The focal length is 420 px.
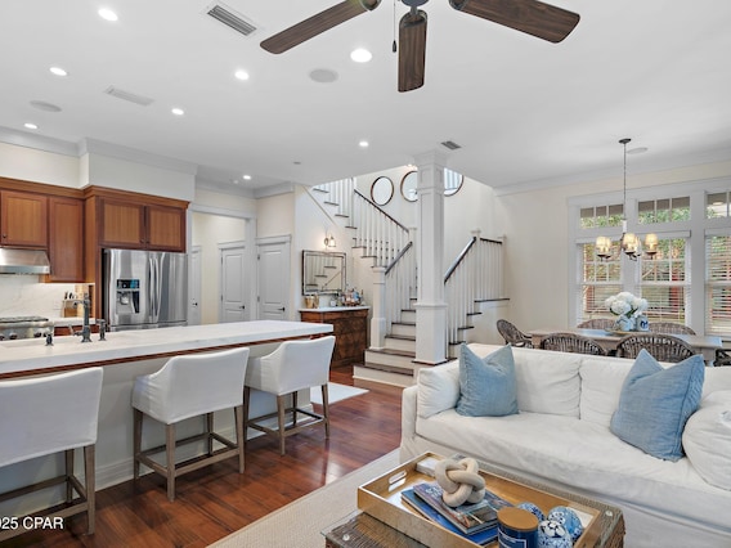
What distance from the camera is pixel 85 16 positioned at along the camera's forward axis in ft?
8.49

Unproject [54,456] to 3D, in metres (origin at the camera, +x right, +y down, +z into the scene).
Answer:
(-1.84, 1.08, 2.56)

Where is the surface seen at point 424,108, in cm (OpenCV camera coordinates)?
(54, -151, 380)

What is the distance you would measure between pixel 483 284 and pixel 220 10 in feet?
16.2

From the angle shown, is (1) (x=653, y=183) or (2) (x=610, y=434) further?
(1) (x=653, y=183)

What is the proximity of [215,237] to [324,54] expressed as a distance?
597 cm

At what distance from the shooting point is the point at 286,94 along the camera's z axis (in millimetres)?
3580

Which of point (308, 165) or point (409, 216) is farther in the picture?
point (409, 216)

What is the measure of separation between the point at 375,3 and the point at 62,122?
408 cm

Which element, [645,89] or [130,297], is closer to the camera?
[645,89]

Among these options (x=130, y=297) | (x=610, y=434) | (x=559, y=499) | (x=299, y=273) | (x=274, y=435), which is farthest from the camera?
(x=299, y=273)

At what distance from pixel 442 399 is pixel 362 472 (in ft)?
2.66

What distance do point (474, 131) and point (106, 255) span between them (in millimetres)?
4430

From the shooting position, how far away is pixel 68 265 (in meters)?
5.01

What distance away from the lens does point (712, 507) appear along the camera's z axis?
170 centimetres

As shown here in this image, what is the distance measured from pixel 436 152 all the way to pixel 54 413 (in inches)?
170

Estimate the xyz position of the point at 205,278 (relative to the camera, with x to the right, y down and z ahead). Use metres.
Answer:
(-3.12, 0.09, 8.31)

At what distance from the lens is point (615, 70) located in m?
3.06

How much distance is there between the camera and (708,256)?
5.10 metres

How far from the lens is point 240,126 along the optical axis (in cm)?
435

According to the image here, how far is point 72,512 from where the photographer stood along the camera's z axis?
225 centimetres

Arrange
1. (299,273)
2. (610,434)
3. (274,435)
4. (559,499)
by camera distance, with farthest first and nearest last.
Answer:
(299,273)
(274,435)
(610,434)
(559,499)

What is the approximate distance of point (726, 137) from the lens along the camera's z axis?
14.6ft
